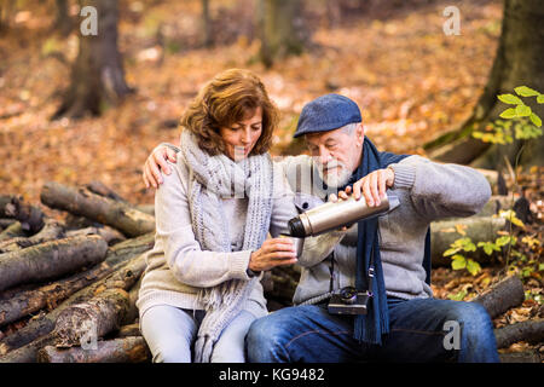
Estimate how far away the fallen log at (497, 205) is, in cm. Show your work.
Edge pixels: (476, 214), (518, 198)
Physical size ~ 38.2 cm
Size in pixels = sqrt((518 - 476)**2 + (214 - 198)**2) = 45 px
Focal length ~ 560 px
Depth = focal length * physical size / size in pixels = 560 * 38.2 / 45 = 475.4 cm
